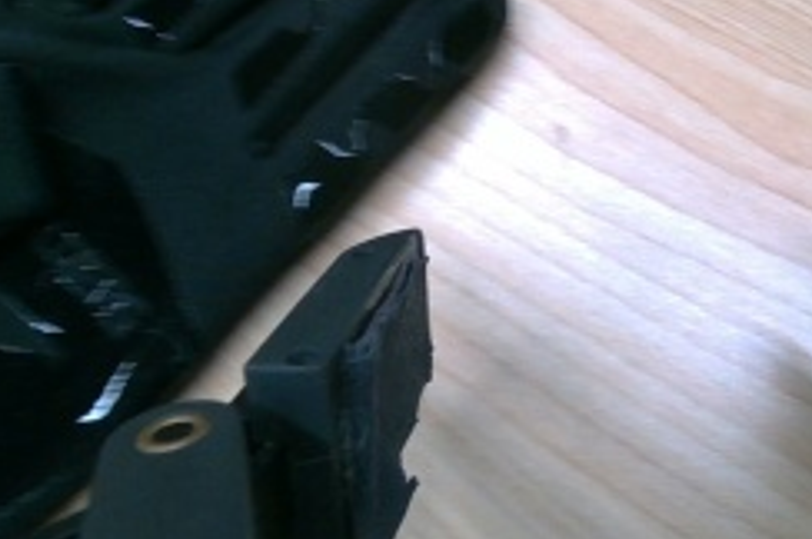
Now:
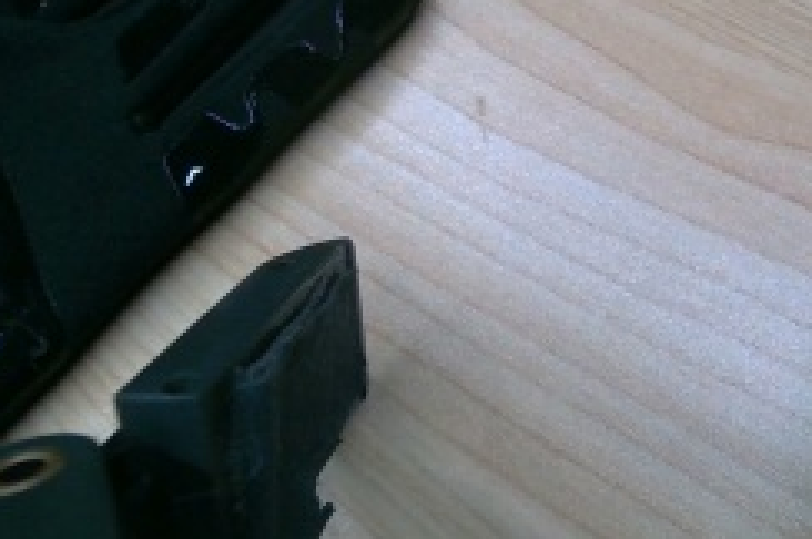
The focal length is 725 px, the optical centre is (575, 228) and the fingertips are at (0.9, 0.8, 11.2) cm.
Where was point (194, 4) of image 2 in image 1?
[302, 37]
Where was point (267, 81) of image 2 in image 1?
[370, 111]
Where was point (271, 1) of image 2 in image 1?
[368, 34]
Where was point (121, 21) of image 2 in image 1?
[235, 52]
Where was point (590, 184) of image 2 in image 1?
[666, 210]
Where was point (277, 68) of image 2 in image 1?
[379, 99]
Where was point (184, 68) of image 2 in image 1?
[293, 97]
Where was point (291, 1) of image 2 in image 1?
[387, 34]
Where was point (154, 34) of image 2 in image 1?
[266, 65]
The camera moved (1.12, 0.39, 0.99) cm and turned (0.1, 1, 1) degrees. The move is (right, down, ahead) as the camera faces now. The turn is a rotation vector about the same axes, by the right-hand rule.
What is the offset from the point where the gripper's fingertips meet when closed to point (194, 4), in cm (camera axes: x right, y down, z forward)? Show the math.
In image 1: (302, 37)
Lens distortion: small
With the camera's turn undone = (302, 37) rotated by (-0.1, -1, -1) degrees = (284, 42)
Shift in x = 284 − 194 = 90 px
Pixels from centre = 284 − 575 = -291 px
Depth = (focal length × move right − pixels from centre × move ahead) / shift = (725 × 1.12 − (-291) × 0.99) / 90 = (812 − (-288.09)) / 90 = 1100.09 / 90 = 12.2 cm
Right of the camera = (x − centre x) × depth / focal length = (194 − 575) × 12.2 / 725 = -6.4 cm
Down from the camera = (y − centre y) × depth / focal length = (4 − 228) × 12.2 / 725 = -3.8 cm
Offset = (right, down, depth) − fingertips = (-6.4, -3.8, 12.2) − (0.9, 0.8, 11.2) = (-7.3, -4.6, 1.0) cm
Would the fingertips close on that exact spot? no
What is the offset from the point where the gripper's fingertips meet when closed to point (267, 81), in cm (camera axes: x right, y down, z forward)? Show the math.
In image 1: (370, 111)
Lens distortion: small
With the camera's turn undone = (370, 111) rotated by (-0.1, -1, -1) degrees = (354, 115)
Shift in x = 354 − 267 = 87 px
Pixels from centre = 354 − 575 = -221 px
Depth = (focal length × move right − pixels from centre × move ahead) / shift = (725 × 1.12 − (-221) × 0.99) / 87 = (812 − (-218.79)) / 87 = 1030.79 / 87 = 11.8 cm
Right of the camera = (x − centre x) × depth / focal length = (267 − 575) × 11.8 / 725 = -5.0 cm
Down from the camera = (y − centre y) × depth / focal length = (81 − 228) × 11.8 / 725 = -2.4 cm
Offset = (right, down, depth) − fingertips = (-5.0, -2.4, 11.8) − (0.9, 0.8, 11.2) = (-5.9, -3.2, 0.6) cm
Would the fingertips close on that exact spot? no
